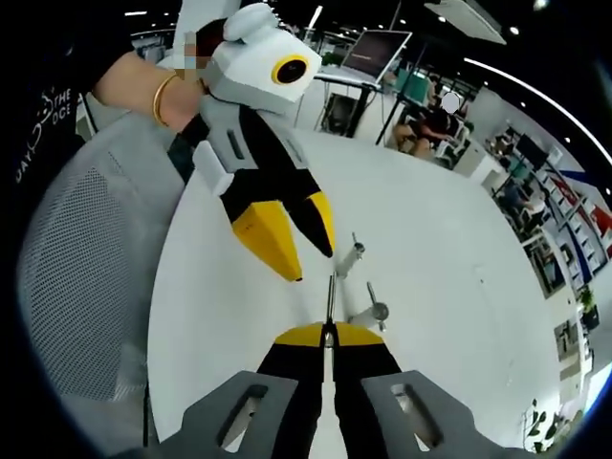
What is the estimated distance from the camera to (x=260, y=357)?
6.93 inches

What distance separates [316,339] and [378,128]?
2238mm

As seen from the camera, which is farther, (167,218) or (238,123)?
(167,218)

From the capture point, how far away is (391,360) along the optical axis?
6.4 cm

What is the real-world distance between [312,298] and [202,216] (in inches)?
7.65

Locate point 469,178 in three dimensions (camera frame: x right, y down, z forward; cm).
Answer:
(239.1, -87.5, 249.4)

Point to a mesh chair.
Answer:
(87,287)

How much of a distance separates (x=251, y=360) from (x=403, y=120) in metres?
2.470

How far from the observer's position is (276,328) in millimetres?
201

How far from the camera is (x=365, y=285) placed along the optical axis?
0.872ft

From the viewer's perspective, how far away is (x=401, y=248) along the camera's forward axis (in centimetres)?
32.9

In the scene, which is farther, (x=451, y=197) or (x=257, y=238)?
(x=451, y=197)

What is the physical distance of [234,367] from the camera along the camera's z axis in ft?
0.526

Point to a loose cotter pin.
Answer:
(328, 291)

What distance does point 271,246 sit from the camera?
10.7 cm

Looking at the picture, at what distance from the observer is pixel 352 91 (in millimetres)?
1610

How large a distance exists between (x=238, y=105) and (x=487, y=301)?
52.0cm

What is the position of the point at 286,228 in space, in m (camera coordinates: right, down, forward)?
(-0.018, -0.003, 0.112)

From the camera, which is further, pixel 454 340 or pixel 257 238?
pixel 454 340
